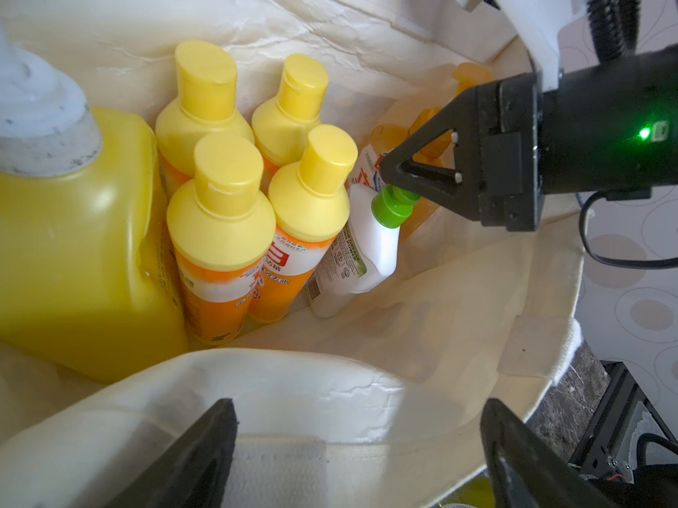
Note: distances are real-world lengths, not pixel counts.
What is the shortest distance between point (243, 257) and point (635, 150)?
0.184m

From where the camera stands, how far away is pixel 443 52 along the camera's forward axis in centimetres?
20.6

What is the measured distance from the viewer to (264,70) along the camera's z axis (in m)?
0.188

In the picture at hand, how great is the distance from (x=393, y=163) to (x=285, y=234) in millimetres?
85

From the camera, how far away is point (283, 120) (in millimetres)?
184

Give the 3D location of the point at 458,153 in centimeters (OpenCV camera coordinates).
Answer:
(6.6, -5.2, 15.2)

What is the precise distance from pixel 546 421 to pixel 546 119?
481 millimetres

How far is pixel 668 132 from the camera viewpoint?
0.341 ft

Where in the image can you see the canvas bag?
(462,299)

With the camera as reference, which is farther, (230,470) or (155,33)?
(155,33)

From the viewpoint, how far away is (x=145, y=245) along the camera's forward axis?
138 millimetres

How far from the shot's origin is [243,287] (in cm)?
18.9

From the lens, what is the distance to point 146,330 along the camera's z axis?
169 millimetres

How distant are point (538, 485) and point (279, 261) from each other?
176 millimetres

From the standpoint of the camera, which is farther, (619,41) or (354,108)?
(354,108)

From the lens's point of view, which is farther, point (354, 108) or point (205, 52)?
point (354, 108)

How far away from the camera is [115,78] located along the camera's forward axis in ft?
0.478

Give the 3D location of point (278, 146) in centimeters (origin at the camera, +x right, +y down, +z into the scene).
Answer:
(-3.9, -6.6, 19.0)
